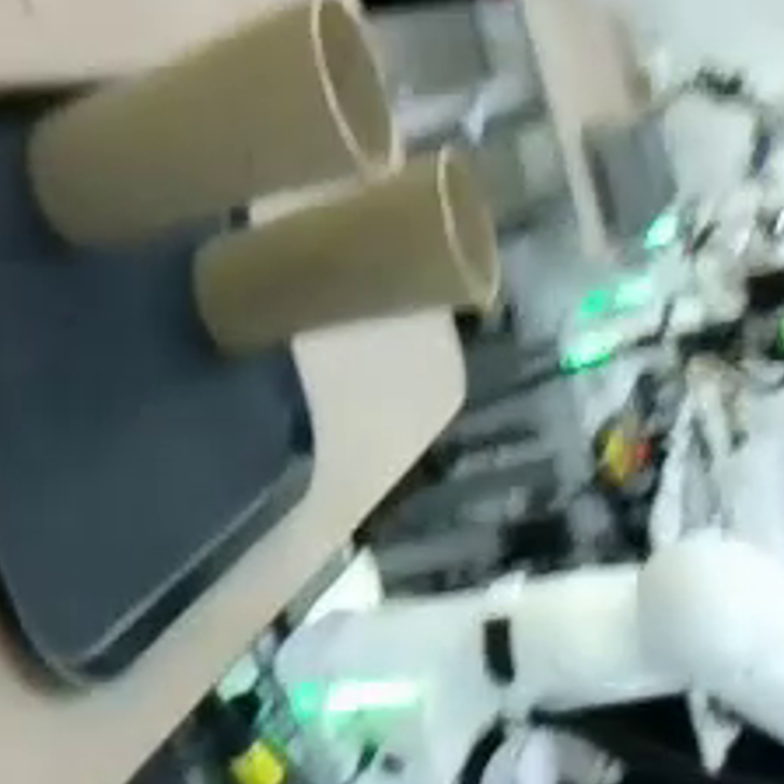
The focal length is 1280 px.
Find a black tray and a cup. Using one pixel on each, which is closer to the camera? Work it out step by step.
Black tray: at (120, 453), depth ≈ 60.7 cm
Cup: at (278, 110), depth ≈ 52.8 cm
Comparison: 52.8 < 60.7
Closer to the camera: cup
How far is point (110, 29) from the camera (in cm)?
68.6
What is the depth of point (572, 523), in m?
2.461
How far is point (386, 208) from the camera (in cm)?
65.5
